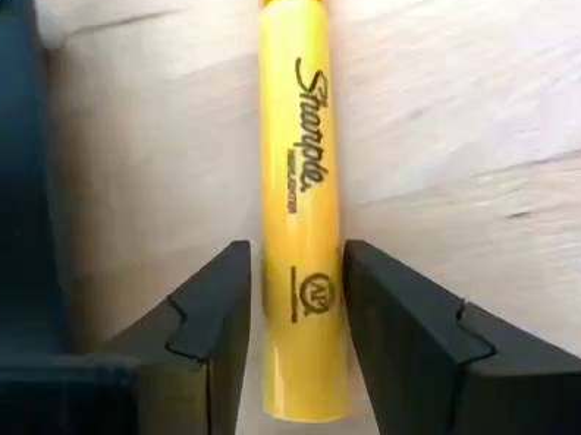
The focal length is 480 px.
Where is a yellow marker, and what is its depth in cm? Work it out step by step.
Position in the image: (304, 312)
Endpoints: (262, 165), (335, 164)
Apparent size = √((335 - 262)² + (165 - 164)²) = 73 px
True size ≈ 1.6 cm
Depth = focal length · true size / apparent size = 480 · 1.6 / 73 = 10.5 cm
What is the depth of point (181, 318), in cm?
6.7
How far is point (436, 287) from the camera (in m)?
0.078
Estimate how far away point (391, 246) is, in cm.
11.3
